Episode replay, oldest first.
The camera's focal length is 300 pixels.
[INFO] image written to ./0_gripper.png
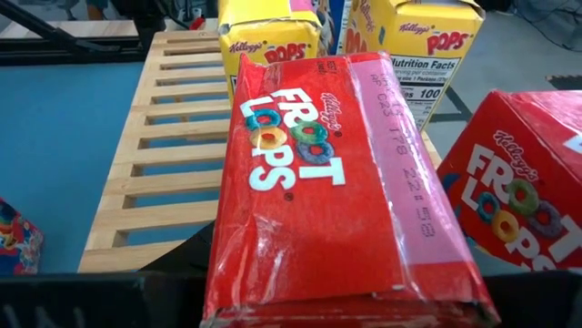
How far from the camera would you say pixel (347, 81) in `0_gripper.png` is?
It's about 88 mm away.

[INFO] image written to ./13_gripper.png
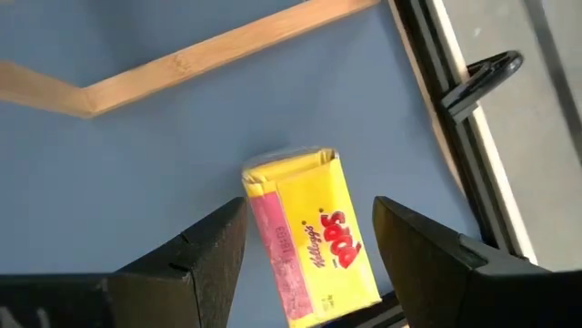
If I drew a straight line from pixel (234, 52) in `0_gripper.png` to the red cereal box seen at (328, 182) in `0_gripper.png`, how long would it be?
Somewhere around 78 mm.

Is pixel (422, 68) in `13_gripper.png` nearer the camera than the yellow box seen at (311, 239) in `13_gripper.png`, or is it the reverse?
The closer one is the yellow box seen at (311, 239) in `13_gripper.png`.

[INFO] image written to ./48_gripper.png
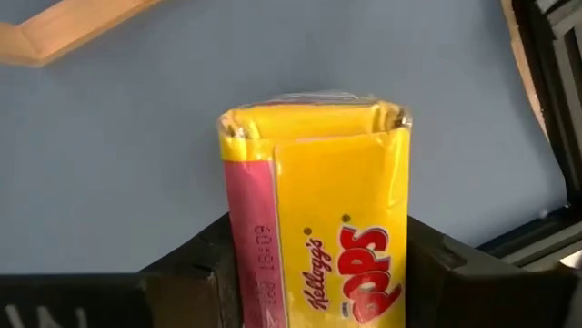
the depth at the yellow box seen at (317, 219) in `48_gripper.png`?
I'd say 64 mm.

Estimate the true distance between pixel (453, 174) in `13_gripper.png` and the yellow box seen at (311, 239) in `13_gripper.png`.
Around 209 mm.

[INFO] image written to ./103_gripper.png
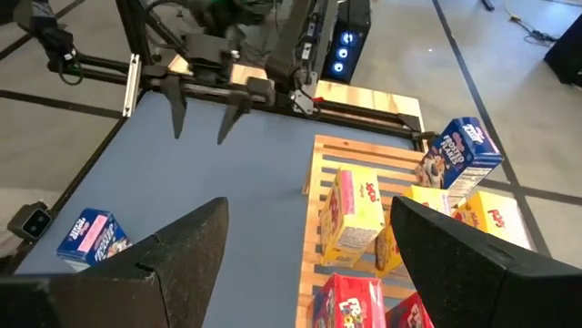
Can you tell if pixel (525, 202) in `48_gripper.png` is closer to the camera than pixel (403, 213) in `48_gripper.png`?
nope

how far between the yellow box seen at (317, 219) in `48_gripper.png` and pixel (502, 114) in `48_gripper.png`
I get 202 mm.

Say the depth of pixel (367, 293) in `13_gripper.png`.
Approximately 136 mm.

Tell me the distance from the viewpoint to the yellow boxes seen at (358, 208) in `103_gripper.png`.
Estimated at 300 mm.

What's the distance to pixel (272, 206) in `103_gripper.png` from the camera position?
It's 623 mm away.

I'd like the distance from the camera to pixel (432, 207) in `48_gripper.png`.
Maybe 214 mm.

